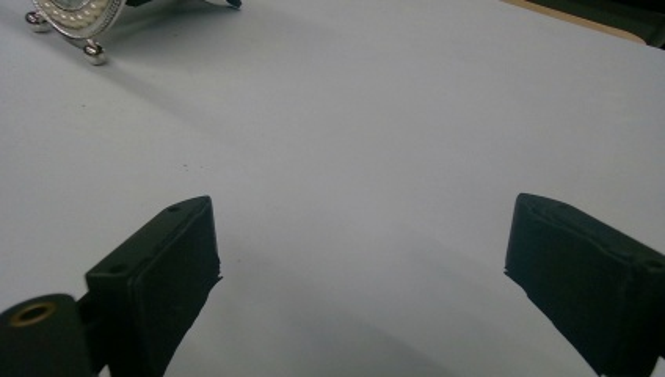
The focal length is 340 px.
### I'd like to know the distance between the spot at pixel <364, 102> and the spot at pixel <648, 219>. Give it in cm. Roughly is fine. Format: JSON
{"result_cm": 17}

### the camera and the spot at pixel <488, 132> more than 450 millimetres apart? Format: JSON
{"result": false}

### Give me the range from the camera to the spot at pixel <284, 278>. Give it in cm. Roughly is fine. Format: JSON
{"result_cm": 13}

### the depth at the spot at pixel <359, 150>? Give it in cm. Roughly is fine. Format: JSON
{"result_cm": 19}

